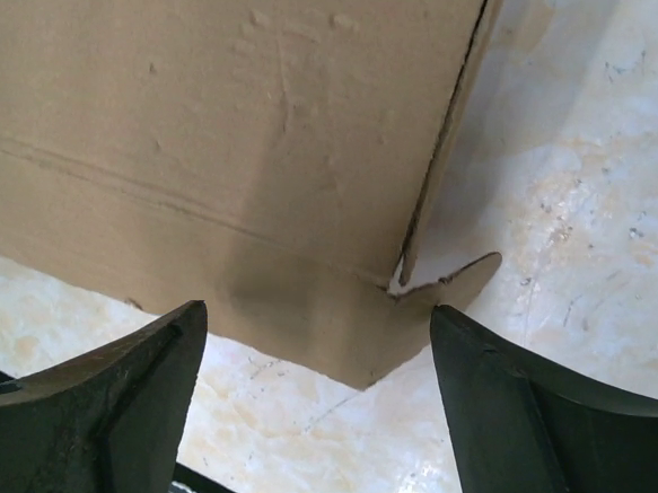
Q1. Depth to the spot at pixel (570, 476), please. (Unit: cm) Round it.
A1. ~7 centimeters

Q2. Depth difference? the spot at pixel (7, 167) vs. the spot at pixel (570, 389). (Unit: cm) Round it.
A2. ~8 centimeters

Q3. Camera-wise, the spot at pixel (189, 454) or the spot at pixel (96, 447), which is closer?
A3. the spot at pixel (96, 447)

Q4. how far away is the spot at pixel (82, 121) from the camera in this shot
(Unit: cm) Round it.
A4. ~15 centimeters

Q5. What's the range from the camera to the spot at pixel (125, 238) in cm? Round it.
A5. ~16 centimeters

